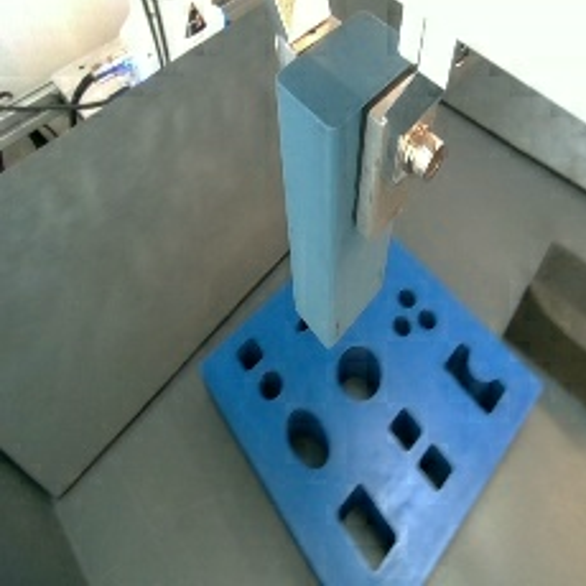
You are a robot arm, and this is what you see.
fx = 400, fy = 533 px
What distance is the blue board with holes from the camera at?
Approximately 0.338 m
